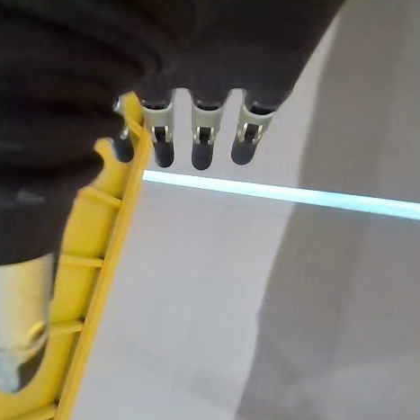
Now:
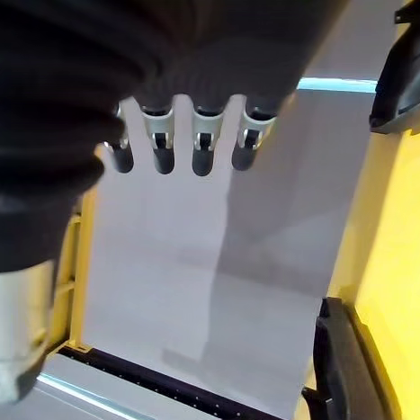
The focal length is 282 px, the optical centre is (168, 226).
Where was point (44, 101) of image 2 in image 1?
on the gripper
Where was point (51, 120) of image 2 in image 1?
on the gripper
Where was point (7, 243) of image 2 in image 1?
on the gripper
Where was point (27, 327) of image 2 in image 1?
on the gripper
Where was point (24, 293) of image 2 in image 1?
on the gripper
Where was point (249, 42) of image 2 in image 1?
on the gripper
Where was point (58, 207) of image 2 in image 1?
on the gripper
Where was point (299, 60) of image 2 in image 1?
on the gripper
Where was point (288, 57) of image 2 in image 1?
on the gripper
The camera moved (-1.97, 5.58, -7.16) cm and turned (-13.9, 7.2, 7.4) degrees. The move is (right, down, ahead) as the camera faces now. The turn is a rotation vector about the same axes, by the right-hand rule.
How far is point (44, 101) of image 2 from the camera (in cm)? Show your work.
Match in image 1: it moves with the camera, so can't triangulate
Estimated depth ≈ 5.1 cm
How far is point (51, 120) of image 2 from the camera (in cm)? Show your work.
Match in image 1: it moves with the camera, so can't triangulate
Estimated depth ≈ 5.2 cm
